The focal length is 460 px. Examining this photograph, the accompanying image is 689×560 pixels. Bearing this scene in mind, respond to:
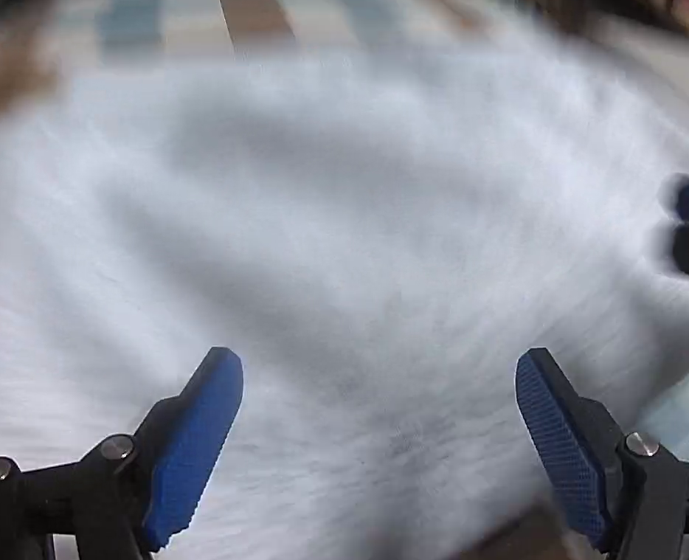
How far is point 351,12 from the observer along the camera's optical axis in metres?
0.350

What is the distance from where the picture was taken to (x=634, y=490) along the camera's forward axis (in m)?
0.062

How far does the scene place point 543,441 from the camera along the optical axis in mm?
94

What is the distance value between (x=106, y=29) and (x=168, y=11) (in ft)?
0.183

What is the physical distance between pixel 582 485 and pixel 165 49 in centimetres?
33.1

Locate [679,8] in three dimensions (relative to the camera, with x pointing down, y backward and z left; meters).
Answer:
(-0.795, -0.911, -0.989)

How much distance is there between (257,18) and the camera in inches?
12.55

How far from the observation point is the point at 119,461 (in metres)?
0.072

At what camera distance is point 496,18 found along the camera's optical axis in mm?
414

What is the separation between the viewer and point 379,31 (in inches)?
13.20

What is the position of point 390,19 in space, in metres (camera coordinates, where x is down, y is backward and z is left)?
(-0.228, -0.356, -0.038)

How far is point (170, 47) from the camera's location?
0.276 metres

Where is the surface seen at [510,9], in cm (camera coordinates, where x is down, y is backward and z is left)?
(-31.9, -45.0, -19.4)

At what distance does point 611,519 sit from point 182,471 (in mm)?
77

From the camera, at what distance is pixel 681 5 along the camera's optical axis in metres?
0.898

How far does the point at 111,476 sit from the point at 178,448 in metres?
0.015
